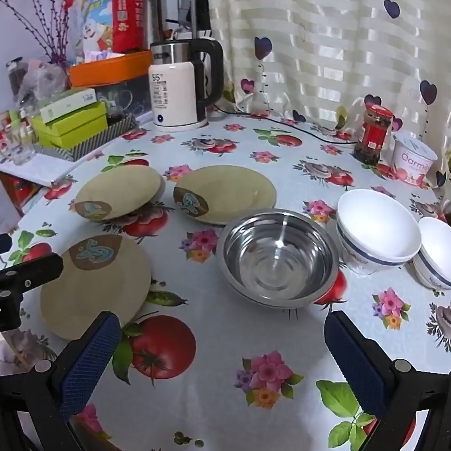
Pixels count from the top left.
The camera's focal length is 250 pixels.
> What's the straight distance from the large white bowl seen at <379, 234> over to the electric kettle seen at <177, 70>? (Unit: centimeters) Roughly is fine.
distance from the large white bowl seen at <379, 234> to the electric kettle seen at <177, 70> is roughly 52 centimeters
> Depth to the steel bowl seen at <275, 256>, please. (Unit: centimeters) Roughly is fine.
The z-distance from the camera to the steel bowl seen at <275, 256> is 29 centimeters.
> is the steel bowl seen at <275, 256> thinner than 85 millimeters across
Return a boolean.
False
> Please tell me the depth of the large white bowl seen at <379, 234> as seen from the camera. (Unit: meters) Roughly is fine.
The large white bowl seen at <379, 234> lies at roughly 0.27 meters from the camera.
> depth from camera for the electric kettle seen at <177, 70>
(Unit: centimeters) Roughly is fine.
From the viewpoint of this photo, the electric kettle seen at <177, 70> is 45 centimeters away.
